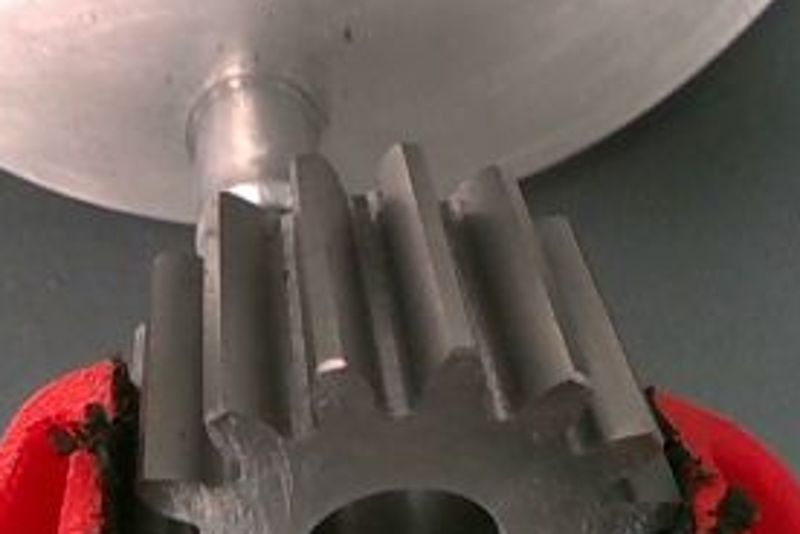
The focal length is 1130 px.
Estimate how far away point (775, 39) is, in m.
0.144
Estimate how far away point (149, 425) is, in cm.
8.0
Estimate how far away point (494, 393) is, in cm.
7.7
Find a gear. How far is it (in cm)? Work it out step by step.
Pixel: (401, 462)
Edge pixels: (143, 425), (653, 425)
Span in the image = 653 - 143 = 510 px
Real span ≈ 3.5 cm
Depth = focal length * real span / span in the image = 1130 * 3.5 / 510 = 7.8 cm
